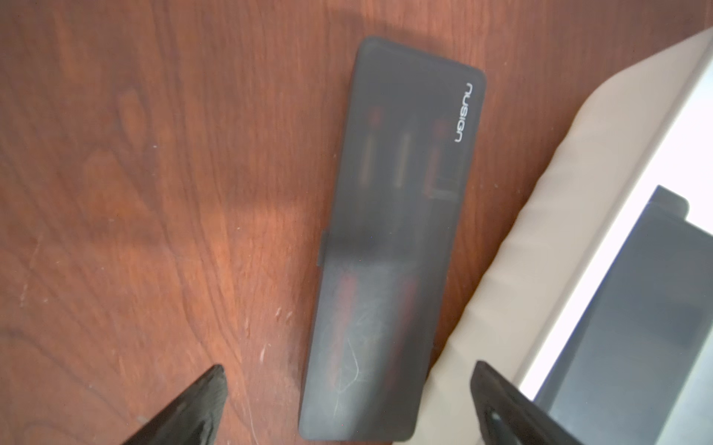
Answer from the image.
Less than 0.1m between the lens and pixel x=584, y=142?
nope

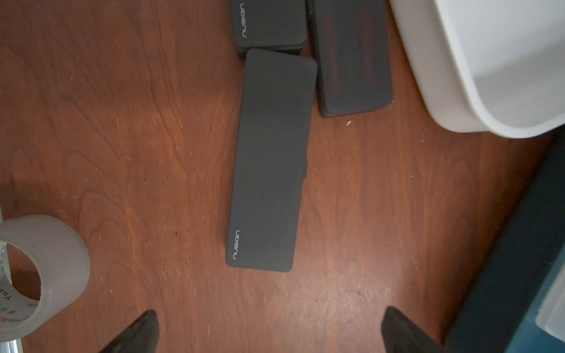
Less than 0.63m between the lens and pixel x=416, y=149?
yep

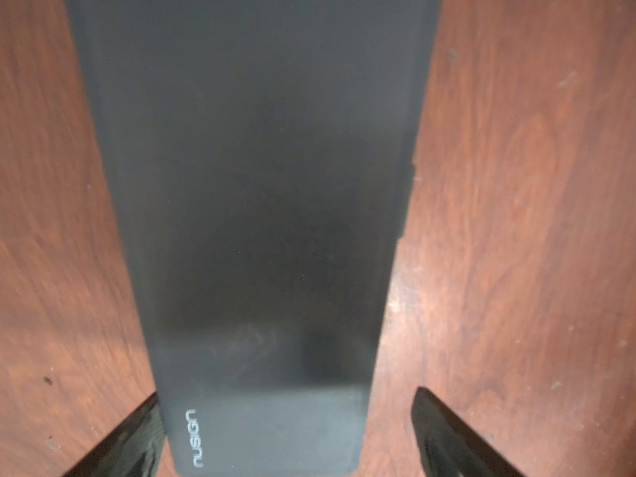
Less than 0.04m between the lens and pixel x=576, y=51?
nope

